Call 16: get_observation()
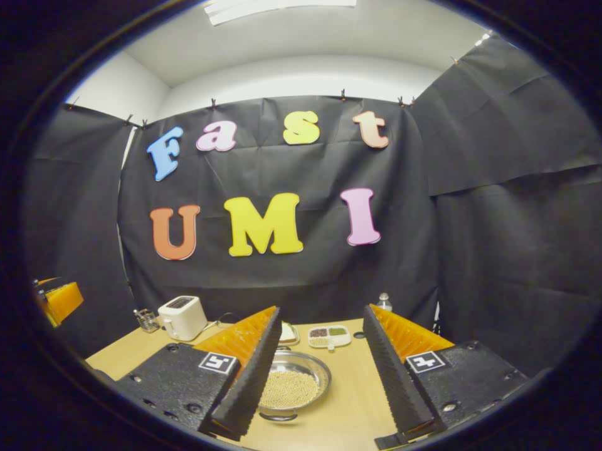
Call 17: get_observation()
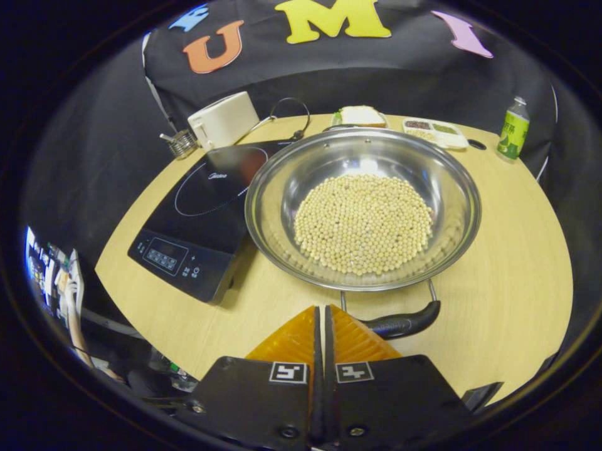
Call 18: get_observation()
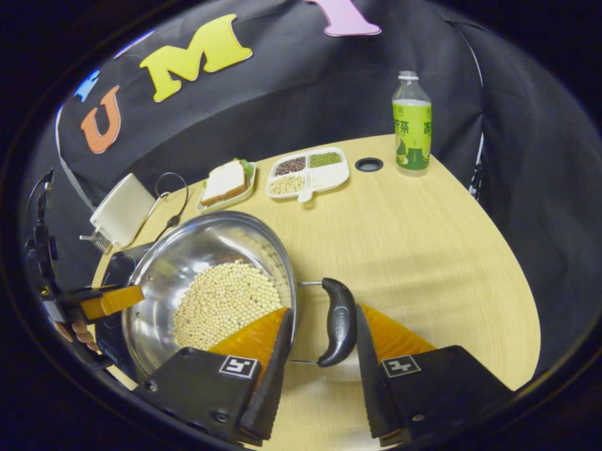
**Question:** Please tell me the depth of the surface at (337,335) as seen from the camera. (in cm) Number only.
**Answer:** 10.9

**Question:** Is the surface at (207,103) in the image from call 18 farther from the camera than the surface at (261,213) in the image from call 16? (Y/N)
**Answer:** N

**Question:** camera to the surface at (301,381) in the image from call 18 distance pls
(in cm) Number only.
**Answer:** 14.8

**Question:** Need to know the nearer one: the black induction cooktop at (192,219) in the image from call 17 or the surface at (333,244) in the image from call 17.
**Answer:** surface at (333,244) in the image from call 17

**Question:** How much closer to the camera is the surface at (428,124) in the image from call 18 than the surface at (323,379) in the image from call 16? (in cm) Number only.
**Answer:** 18.1

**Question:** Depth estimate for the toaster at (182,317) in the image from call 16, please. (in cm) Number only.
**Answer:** 59.6

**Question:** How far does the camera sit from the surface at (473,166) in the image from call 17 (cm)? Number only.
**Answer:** 28.3

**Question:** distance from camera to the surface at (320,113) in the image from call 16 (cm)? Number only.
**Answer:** 101.3

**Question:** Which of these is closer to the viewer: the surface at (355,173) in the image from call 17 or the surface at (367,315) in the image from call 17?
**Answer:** surface at (367,315) in the image from call 17

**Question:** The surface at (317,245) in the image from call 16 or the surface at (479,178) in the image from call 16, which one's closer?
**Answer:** surface at (479,178) in the image from call 16

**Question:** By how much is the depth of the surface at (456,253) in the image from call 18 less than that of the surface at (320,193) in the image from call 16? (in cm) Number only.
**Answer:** 77.5

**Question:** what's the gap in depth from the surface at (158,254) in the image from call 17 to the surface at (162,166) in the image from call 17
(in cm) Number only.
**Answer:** 56.8

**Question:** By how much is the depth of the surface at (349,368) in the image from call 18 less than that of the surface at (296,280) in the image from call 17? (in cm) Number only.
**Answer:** 9.2

